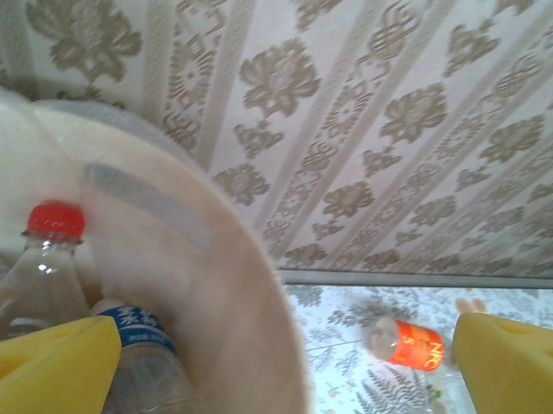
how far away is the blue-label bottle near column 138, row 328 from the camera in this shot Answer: Roughly 23.1cm.
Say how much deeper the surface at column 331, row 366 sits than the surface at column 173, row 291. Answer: Approximately 20.6cm.
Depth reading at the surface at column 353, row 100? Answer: I'd estimate 30.3cm.
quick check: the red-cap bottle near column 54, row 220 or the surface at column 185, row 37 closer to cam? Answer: The red-cap bottle near column 54, row 220, by the look of it.
